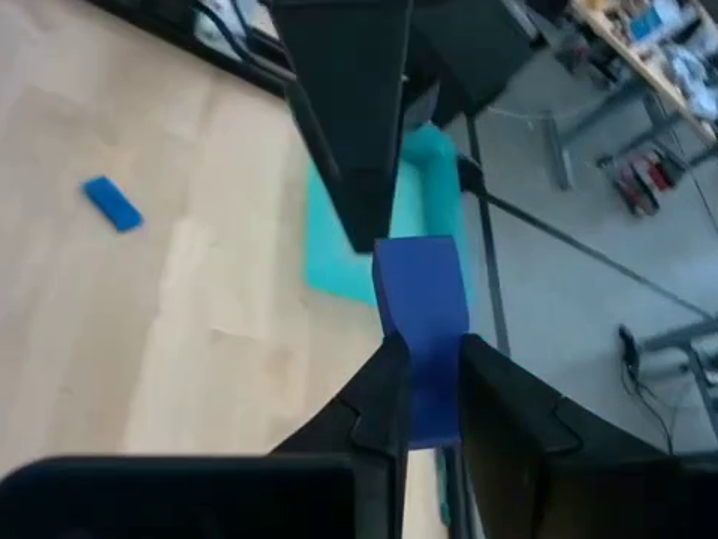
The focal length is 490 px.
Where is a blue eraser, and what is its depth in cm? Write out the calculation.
Position in the image: (102, 192)
Edge pixels: (92, 180), (134, 227)
Apparent size = sqrt((134 - 92)^2 + (227 - 180)^2) = 63 px
Physical size ≈ 5.1 cm
Distance from the camera = focal length * physical size / apparent size = 490 * 5.1 / 63 = 39.7 cm
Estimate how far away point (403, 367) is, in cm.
8.7
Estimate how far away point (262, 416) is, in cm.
40.6
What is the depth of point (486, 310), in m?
2.057
